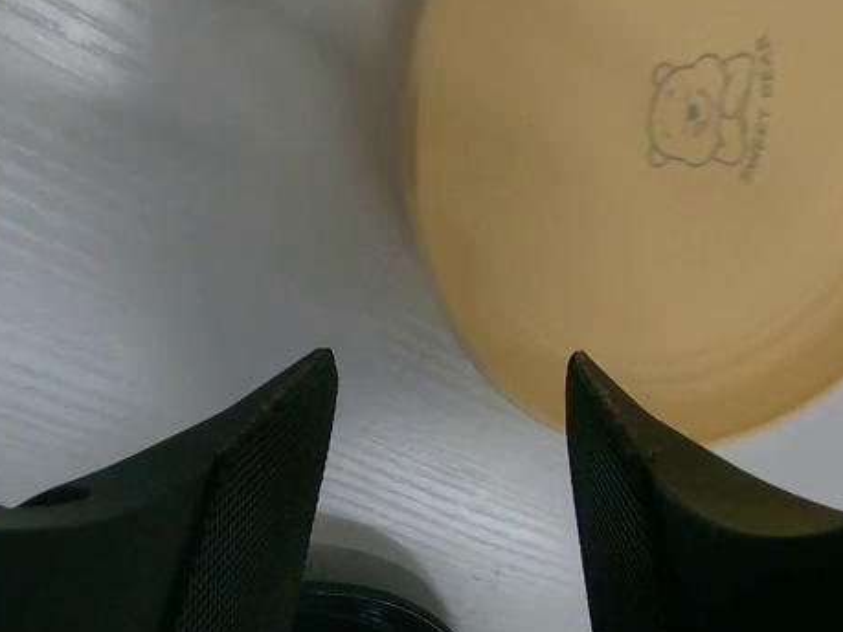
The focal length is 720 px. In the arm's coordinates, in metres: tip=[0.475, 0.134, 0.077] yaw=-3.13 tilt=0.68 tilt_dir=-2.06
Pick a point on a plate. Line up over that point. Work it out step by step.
Plate: pixel (719, 63)
Going straight down, the gripper lands at: (379, 283)
Error right in the picture ~ 0.103 m
Error up in the picture ~ 0.060 m
Picture right, in the arm's axes = (cos(yaw), sin(yaw)) = (cos(-3.13), sin(-3.13)) = (-1.000, -0.012)
Picture up, in the arm's axes = (-sin(yaw), cos(yaw)) = (0.012, -1.000)
Move = error right * picture right + error up * picture up = 0.103 * (-1.000, -0.012) + 0.060 * (0.012, -1.000) = (-0.102, -0.061) m
Target = tip + move = (0.475, 0.134) + (-0.102, -0.061) = (0.373, 0.073) m
Distance to move = sqrt((-0.102)**2 + (-0.061)**2) = 0.119 m
Lined up to begin with (within 0.02 m)? 0.119 >= 0.02, so no
